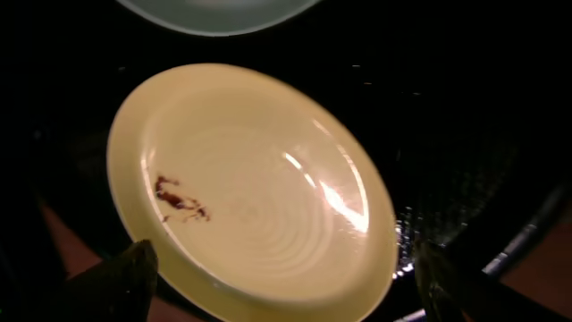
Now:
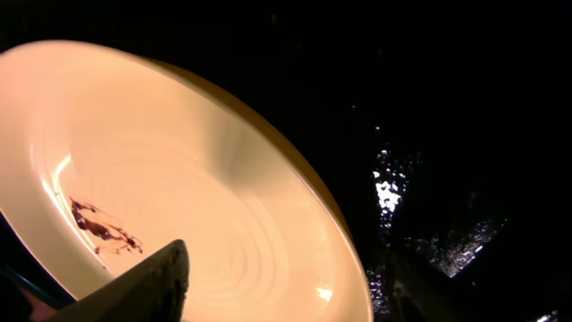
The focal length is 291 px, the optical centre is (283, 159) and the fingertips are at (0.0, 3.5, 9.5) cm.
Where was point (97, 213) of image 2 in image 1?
[179, 186]
